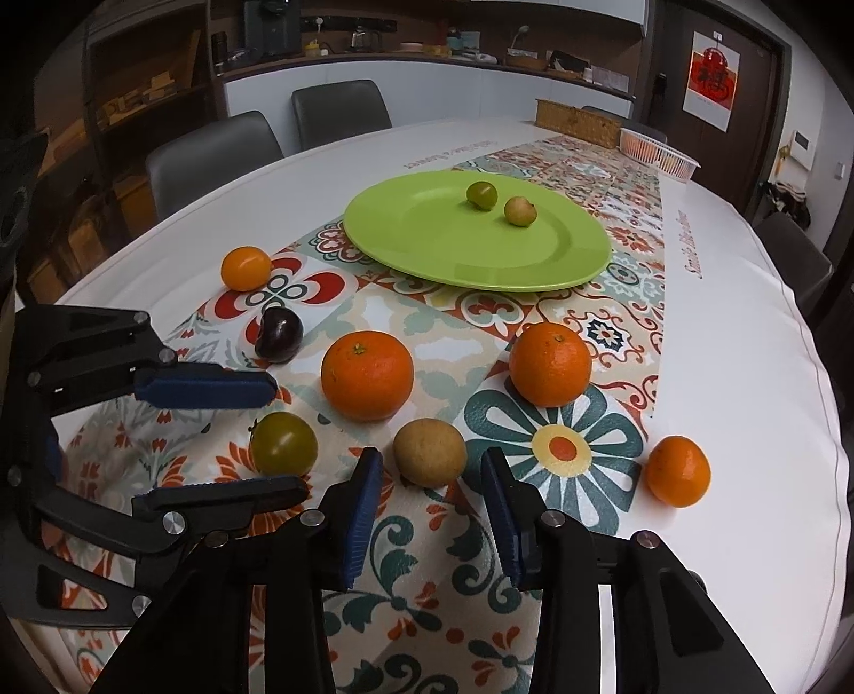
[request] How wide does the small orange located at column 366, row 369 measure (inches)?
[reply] 1.5 in.
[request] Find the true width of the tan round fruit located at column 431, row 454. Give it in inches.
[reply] 1.0 in.
